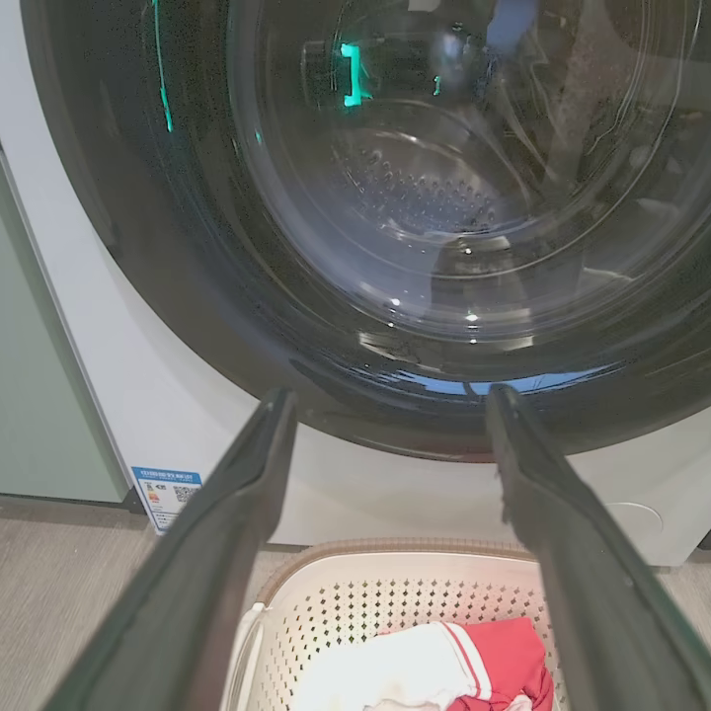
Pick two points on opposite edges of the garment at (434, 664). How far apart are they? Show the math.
True span ≈ 21.6 cm
Edge pixels: (310, 664), (543, 664)
Span in pixels = 543 - 310 = 233 px
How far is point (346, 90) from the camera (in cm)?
29.3
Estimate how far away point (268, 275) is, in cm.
32.9
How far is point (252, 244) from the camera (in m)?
0.323
